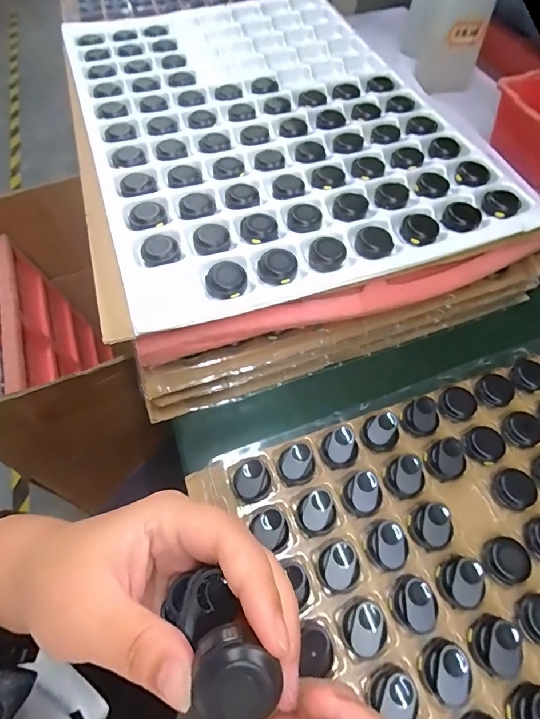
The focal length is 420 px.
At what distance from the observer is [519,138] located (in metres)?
0.393

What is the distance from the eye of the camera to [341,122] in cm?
42.1

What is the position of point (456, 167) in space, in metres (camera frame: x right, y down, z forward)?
(0.173, -0.178, 0.383)

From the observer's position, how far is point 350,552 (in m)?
0.281

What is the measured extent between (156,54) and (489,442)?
54.4cm

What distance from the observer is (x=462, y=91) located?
500 millimetres

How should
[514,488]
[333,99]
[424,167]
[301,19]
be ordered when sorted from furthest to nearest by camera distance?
[301,19] > [333,99] > [424,167] > [514,488]

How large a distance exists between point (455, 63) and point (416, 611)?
54.4 centimetres

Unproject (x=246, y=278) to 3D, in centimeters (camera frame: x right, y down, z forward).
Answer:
(-1.8, -6.2, 31.6)

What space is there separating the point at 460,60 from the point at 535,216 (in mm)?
250

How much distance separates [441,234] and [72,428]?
51.0 centimetres

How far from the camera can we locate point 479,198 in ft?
1.180

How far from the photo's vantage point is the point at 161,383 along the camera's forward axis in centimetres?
33.3

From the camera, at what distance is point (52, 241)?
0.806m

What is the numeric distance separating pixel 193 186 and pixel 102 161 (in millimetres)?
84

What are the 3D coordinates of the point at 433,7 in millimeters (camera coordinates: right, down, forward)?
(176, -379, 441)

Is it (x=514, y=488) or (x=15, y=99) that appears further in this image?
(x=15, y=99)

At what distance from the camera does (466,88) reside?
1.643 feet

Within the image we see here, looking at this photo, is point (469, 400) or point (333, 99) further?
point (333, 99)

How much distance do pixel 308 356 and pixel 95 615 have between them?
24.3 cm

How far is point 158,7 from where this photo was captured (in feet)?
1.803

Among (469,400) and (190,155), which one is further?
(190,155)

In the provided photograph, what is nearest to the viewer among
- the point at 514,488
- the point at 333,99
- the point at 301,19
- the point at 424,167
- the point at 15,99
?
the point at 514,488
